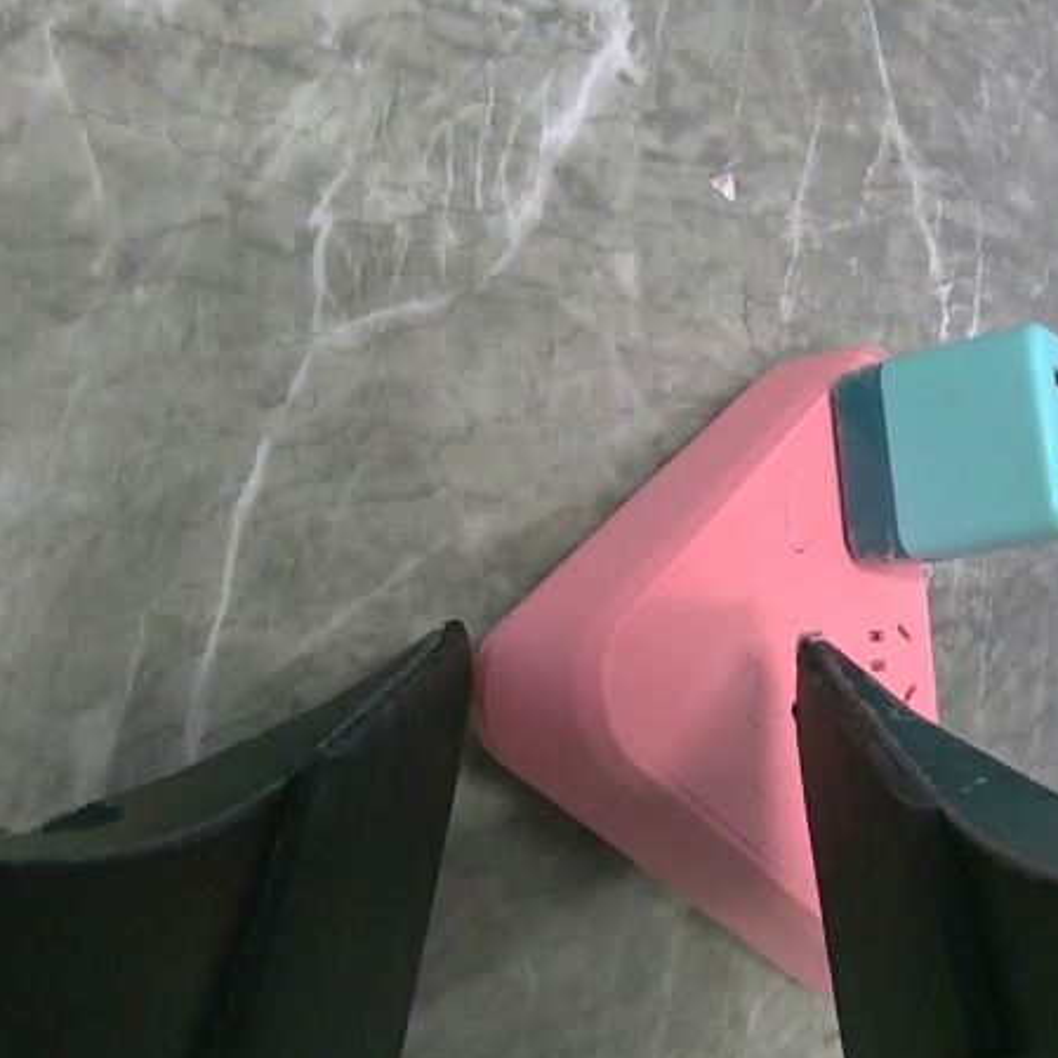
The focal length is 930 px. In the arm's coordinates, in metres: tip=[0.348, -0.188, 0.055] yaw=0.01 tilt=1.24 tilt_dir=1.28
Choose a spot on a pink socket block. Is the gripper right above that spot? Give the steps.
Pink socket block: pixel (637, 691)
Where the gripper would land: (631, 655)
Error right in the image ≈ -0.005 m
Error up in the image ≈ -0.007 m
Image right, in the arm's axes = (cos(yaw), sin(yaw)) = (cos(0.01), sin(0.01)) = (1.000, 0.010)
Image up, in the arm's axes = (-sin(yaw), cos(yaw)) = (-0.010, 1.000)
Move = error right × image right + error up × image up = -0.005 × (1.000, 0.010) + (-0.007) × (-0.010, 1.000) = (-0.005, -0.007) m
Goal = tip + move = (0.348, -0.188) + (-0.005, -0.007) = (0.343, -0.195) m
Length of the move = √((-0.005)² + (-0.007)²) = 0.009 m
Lined up (within 0.02 m)? 0.009 < 0.02, so yes
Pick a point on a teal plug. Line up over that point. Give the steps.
Teal plug: pixel (962, 439)
Where the gripper would land: (631, 655)
Error right in the image ≈ 0.056 m
Error up in the image ≈ 0.043 m
Image right, in the arm's axes = (cos(yaw), sin(yaw)) = (cos(0.01), sin(0.01)) = (1.000, 0.010)
Image up, in the arm's axes = (-sin(yaw), cos(yaw)) = (-0.010, 1.000)
Move = error right × image right + error up × image up = 0.056 × (1.000, 0.010) + 0.043 × (-0.010, 1.000) = (0.056, 0.044) m
Goal = tip + move = (0.348, -0.188) + (0.056, 0.044) = (0.404, -0.144) m
Length of the move = √(0.056² + 0.044²) = 0.071 m
Lined up already (within 0.02 m)? 0.071 ≥ 0.02, so no
